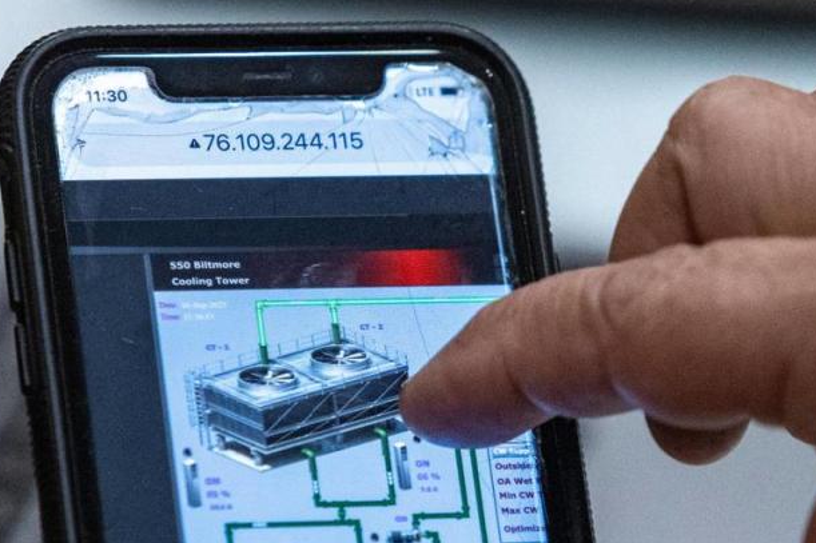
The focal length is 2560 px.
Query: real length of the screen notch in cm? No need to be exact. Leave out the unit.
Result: 4
